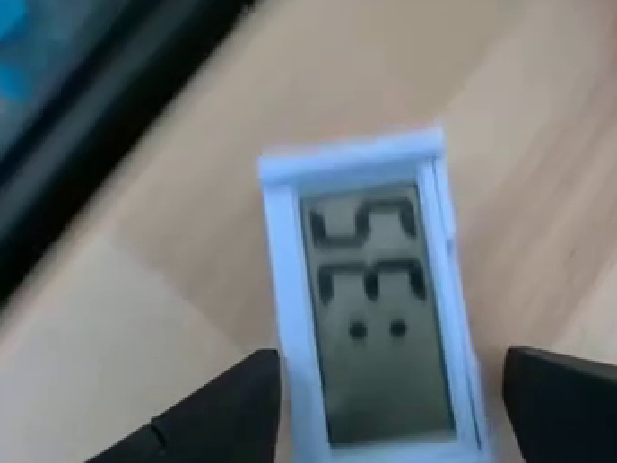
Relative to the jaws, the side-to-side position of the small white rectangular display at pixel column 381, row 336 is 0.4 centimetres to the left.
